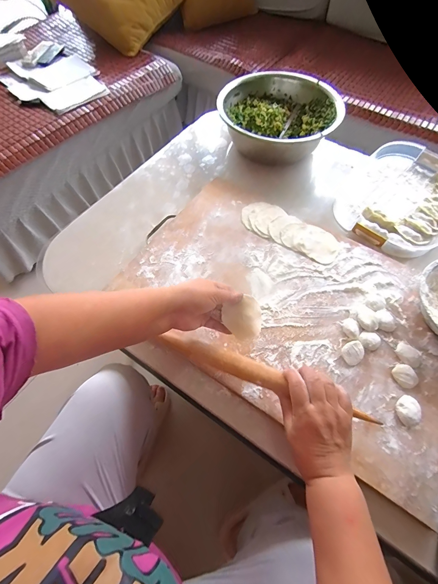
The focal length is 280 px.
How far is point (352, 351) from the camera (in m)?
0.42
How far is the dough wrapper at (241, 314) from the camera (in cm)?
40.5
